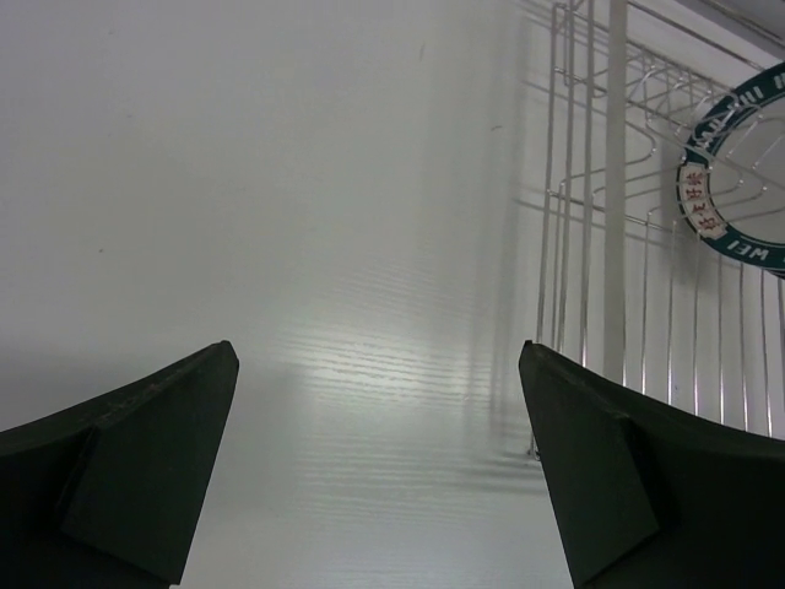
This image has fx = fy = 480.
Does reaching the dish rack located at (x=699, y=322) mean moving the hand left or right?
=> right
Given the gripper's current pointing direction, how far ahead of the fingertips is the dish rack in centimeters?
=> 17.7
